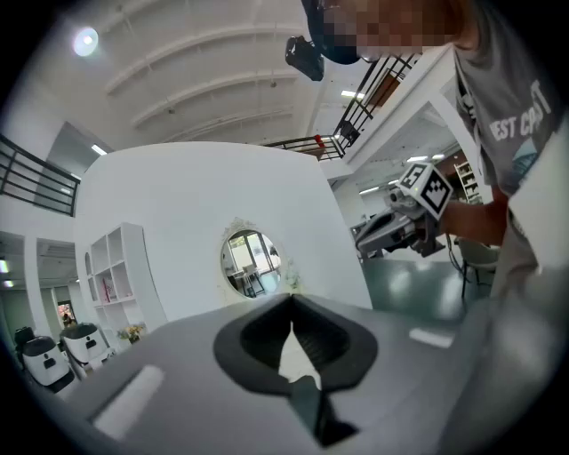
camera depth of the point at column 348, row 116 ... 2.80m
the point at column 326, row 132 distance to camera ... 4.73m
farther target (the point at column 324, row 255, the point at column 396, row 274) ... the point at column 396, row 274
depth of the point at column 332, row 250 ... 1.16m
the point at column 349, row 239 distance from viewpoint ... 1.21m
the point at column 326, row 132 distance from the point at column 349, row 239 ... 5.48m
